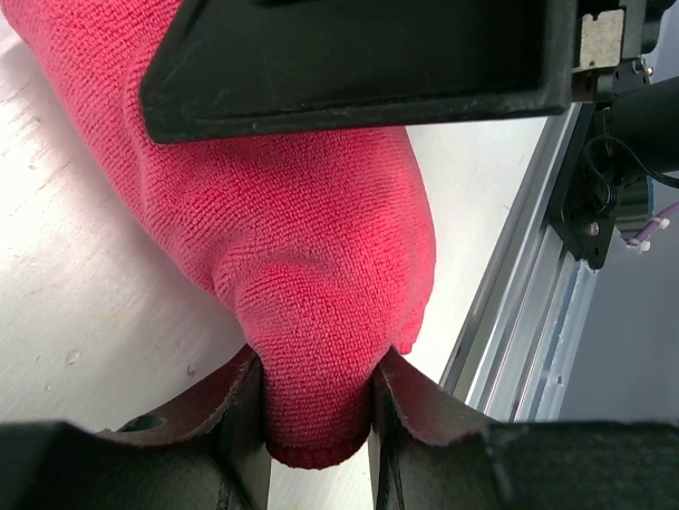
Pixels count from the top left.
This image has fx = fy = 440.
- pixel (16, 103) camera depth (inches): 4.8
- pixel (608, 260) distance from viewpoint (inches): 13.0
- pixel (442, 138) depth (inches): 8.9
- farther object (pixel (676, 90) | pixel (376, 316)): pixel (676, 90)
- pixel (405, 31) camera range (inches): 2.8
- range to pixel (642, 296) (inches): 14.6
